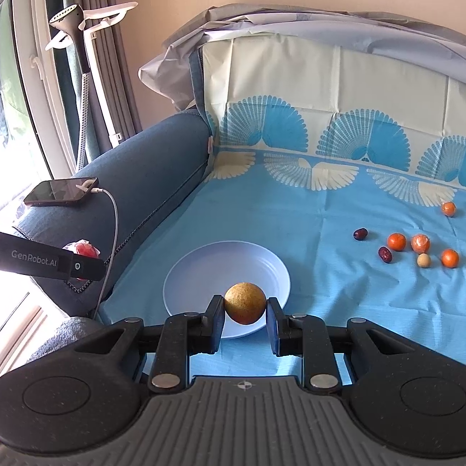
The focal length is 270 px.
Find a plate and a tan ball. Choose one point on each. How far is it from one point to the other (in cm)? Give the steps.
Plate: at (213, 267), depth ≈ 46.1 cm
Tan ball: at (245, 300), depth ≈ 13.2 cm
Gap across the image ≈ 5.9 cm
Depth gap = 46.1 - 13.2 = 32.9 cm
Straight-line distance = √(gap across the image² + depth gap²) = √(5.9² + 32.9²) = 33.4 cm
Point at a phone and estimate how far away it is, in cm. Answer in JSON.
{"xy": [53, 191], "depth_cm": 40.5}
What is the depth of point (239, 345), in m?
0.352
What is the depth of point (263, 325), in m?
0.350
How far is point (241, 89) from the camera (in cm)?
68.7
